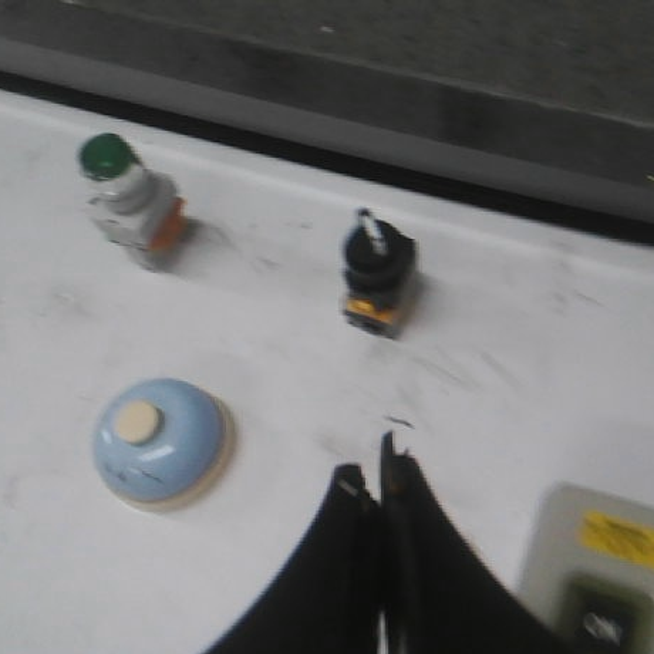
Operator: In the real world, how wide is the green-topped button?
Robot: Roughly 1.0 inches
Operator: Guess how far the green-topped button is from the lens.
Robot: Roughly 12.8 inches
